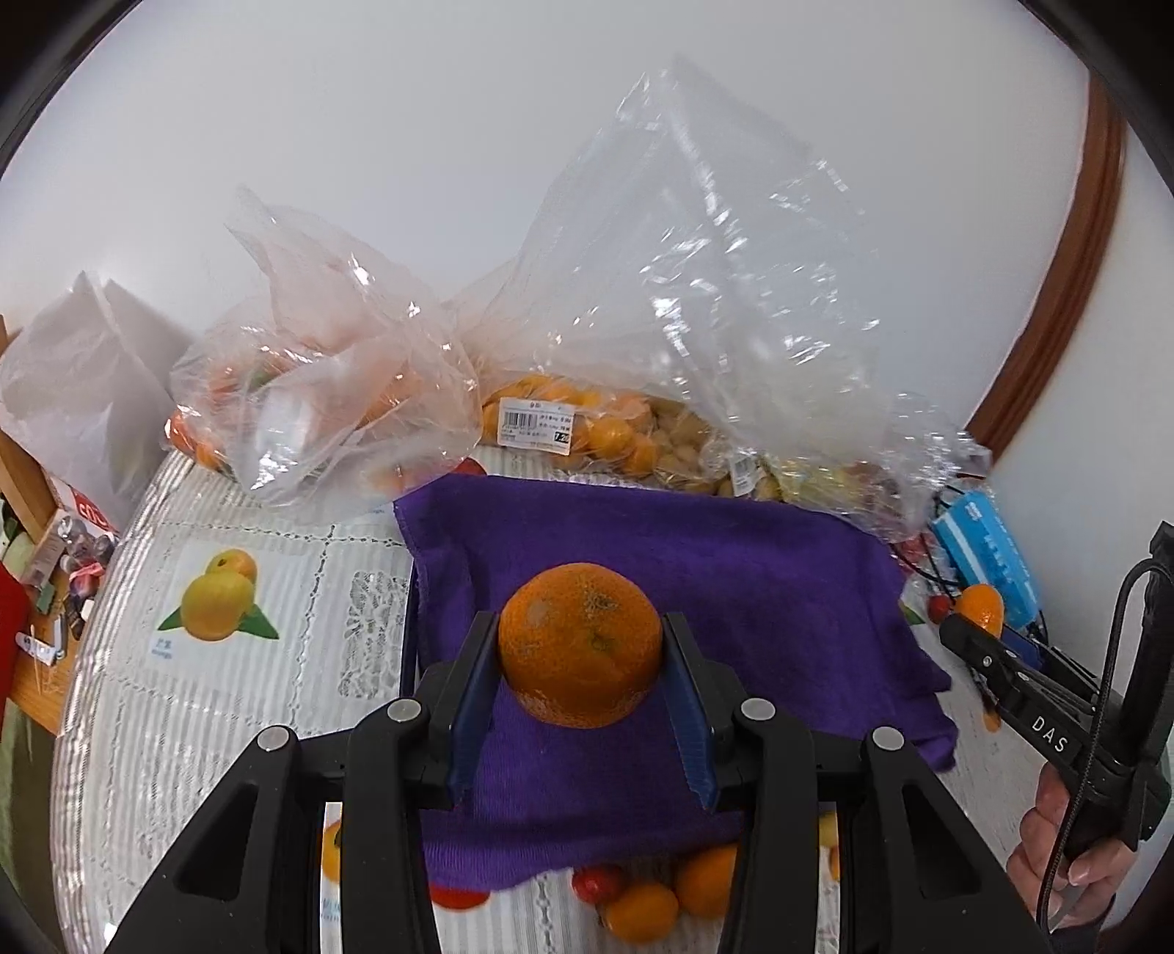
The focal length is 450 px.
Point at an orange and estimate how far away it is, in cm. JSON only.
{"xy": [580, 630], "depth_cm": 10.0}
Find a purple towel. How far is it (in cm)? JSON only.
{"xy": [784, 594], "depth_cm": 29.8}
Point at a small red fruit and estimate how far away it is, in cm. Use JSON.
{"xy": [601, 882], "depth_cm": 14.4}
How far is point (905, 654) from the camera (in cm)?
24.7
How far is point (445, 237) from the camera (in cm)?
31.3
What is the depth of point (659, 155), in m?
0.150
